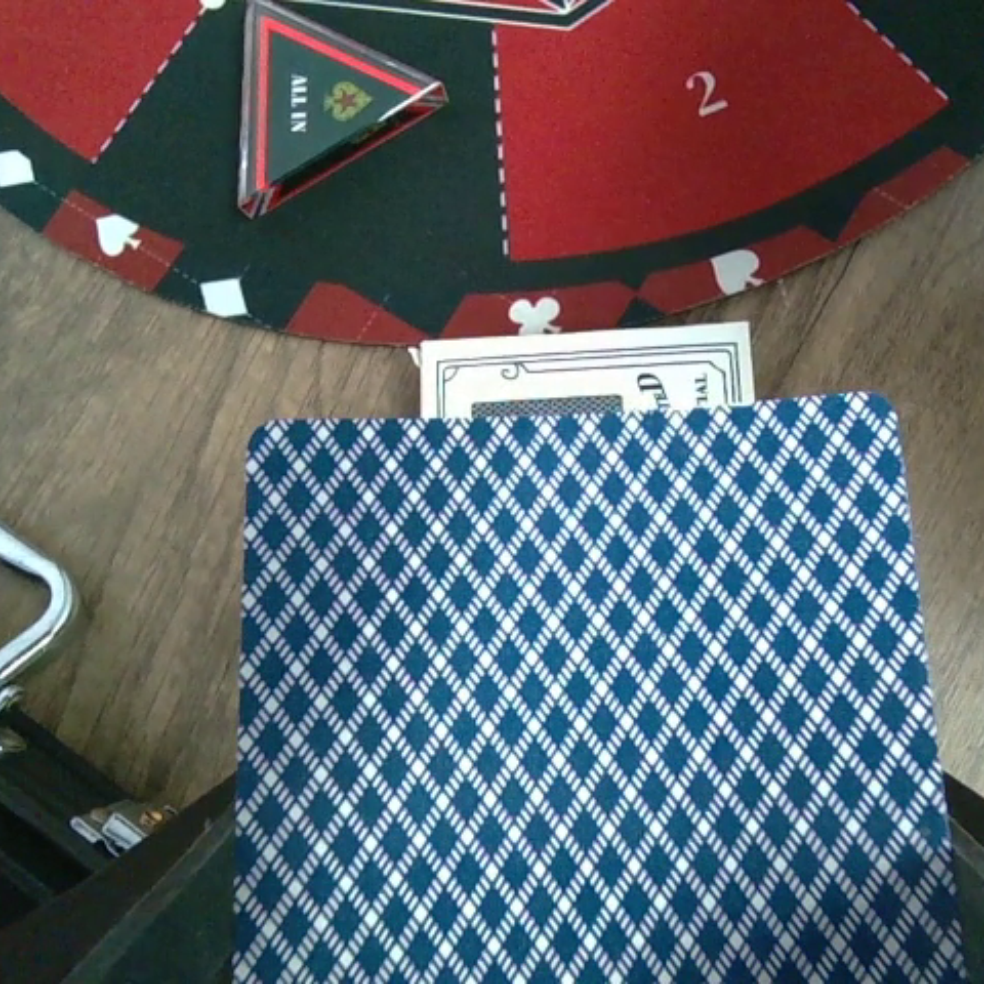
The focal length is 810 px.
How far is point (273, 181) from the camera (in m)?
0.237
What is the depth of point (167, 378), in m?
0.240
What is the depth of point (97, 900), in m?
0.061
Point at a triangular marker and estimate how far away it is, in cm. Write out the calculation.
Location: (326, 97)
Opposite edges: (241, 107), (426, 116)
Apparent size = sqrt((426 - 241)^2 + (116 - 107)^2) = 185 px
True size: about 5.6 cm
Distance from the camera = focal length * true size / apparent size = 810 * 5.6 / 185 = 24.5 cm
